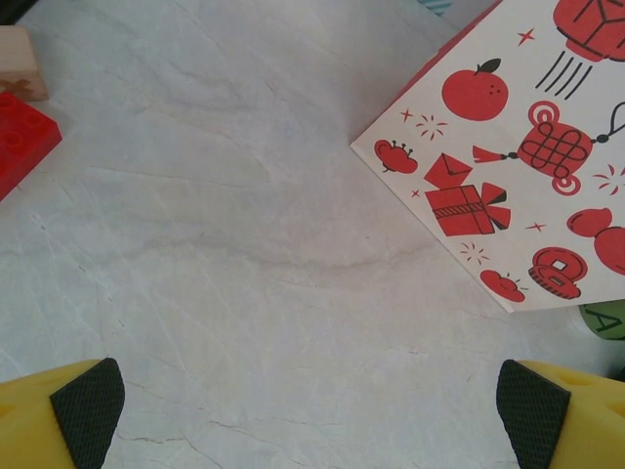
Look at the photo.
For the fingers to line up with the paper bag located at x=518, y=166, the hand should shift 13.9 cm to the right.
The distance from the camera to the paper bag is 25.1 cm.
